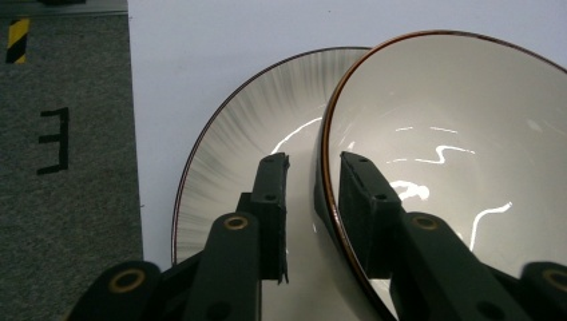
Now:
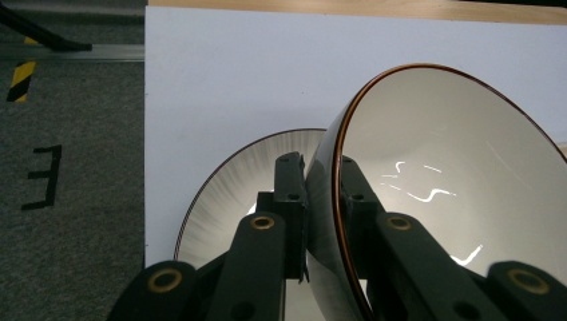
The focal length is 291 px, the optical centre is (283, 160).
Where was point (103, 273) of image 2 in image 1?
[124, 233]
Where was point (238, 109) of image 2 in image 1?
[248, 30]
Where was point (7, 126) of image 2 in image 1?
[10, 89]
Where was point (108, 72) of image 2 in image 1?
[107, 27]
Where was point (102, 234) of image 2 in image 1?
[118, 196]
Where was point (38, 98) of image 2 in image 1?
[37, 58]
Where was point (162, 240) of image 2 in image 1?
[159, 197]
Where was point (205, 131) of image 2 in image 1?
[207, 59]
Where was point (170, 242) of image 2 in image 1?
[169, 200]
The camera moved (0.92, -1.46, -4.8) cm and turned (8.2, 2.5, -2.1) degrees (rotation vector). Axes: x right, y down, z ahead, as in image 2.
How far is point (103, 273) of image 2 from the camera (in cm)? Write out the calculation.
Match in image 1: (124, 233)
Lens distortion: small
Corrected for the turn = (124, 233) rotated by (-8.2, -2.5, 2.1) degrees = (95, 275)
Disparity in x = 95 - 103 = -8 px, too small to triangulate
Depth by eye ≈ 80.1 cm
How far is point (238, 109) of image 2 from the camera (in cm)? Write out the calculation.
Match in image 1: (248, 30)
Lens distortion: small
Corrected for the turn = (248, 30) rotated by (-8.2, -2.5, 2.1) degrees = (241, 75)
Disparity in y = 75 - 109 = -34 px
Pixels from centre = 75 - 160 = -85 px
Depth = (focal length × move down - pixels from centre × move ahead) / disparity = (291 × (-1.46) - (-85) × (-4.8)) / (-34) = (-424.86 - 408) / (-34) = -832.86 / (-34) = 24.5 cm
